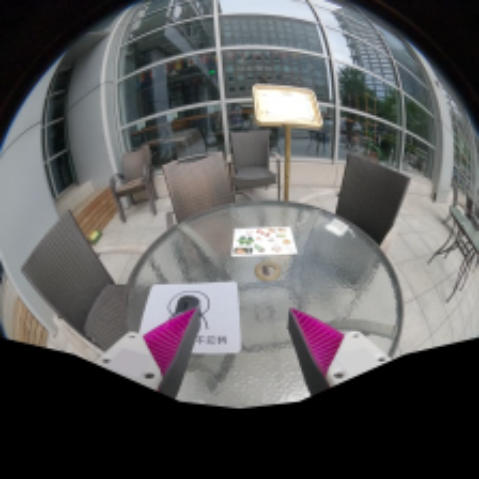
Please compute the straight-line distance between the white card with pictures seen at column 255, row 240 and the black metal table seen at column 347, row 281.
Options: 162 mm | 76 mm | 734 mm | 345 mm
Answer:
345 mm
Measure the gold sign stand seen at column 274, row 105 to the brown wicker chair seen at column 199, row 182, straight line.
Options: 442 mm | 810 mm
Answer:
810 mm
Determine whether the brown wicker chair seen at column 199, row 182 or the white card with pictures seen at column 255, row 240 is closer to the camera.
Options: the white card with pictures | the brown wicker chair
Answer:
the white card with pictures
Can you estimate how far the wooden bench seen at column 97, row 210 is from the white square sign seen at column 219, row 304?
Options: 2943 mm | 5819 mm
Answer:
2943 mm
